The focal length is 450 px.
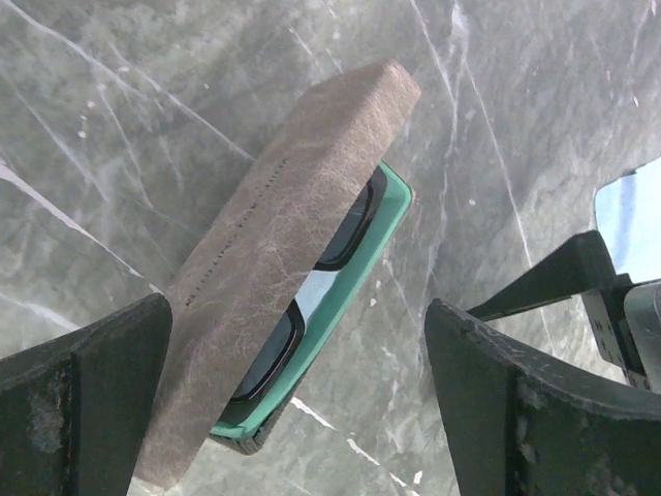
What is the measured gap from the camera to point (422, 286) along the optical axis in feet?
0.897

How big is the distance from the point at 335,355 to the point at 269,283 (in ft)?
0.415

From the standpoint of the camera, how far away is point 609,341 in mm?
221

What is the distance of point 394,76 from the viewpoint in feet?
0.506

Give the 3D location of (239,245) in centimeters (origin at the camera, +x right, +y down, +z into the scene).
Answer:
(-3.1, -0.1, 15.2)

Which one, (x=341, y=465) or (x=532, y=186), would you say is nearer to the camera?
(x=341, y=465)

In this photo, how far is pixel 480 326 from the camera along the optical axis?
11.4cm

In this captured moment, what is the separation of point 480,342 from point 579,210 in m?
0.284

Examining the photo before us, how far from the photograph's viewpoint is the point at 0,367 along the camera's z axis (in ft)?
0.272

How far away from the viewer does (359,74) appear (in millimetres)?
166

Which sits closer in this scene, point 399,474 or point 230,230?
point 230,230

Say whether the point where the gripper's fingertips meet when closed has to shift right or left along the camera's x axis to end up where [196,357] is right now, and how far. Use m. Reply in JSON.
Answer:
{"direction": "left", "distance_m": 0.027}

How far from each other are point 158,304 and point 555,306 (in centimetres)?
29.5

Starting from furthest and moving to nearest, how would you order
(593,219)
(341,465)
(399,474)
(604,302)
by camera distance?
(593,219), (399,474), (341,465), (604,302)

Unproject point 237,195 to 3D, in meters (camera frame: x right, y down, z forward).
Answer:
(-0.039, -0.022, 0.183)

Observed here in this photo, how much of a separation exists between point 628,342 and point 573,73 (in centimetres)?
20.9

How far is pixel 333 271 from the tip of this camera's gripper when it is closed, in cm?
6.9

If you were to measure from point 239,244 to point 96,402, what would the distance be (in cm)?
7.0

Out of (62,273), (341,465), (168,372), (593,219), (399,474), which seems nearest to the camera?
(168,372)

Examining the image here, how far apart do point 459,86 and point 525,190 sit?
3.44 inches

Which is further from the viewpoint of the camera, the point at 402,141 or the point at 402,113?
the point at 402,141

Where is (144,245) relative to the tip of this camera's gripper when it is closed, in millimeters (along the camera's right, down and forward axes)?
(-72, -20, 49)

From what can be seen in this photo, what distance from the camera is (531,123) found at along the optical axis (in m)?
0.307

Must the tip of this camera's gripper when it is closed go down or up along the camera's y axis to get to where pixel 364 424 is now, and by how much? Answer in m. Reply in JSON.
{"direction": "down", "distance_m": 0.085}

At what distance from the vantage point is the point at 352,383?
0.255 meters

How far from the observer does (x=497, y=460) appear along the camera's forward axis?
0.300 ft

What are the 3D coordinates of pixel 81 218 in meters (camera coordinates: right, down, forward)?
(-0.106, -0.013, 0.185)
